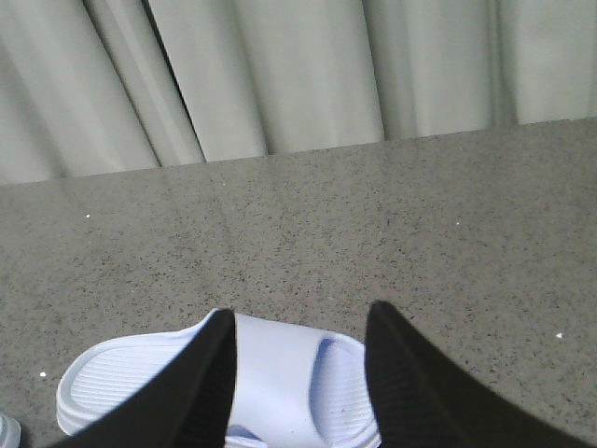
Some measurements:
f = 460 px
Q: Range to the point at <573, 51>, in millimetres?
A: About 533 mm
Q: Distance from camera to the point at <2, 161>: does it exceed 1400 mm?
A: Nope
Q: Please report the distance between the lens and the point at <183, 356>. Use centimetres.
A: About 8.9 cm
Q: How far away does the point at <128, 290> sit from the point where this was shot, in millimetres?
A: About 457 mm
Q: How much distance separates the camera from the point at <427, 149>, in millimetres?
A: About 578 mm
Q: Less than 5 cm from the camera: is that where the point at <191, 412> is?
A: Nope
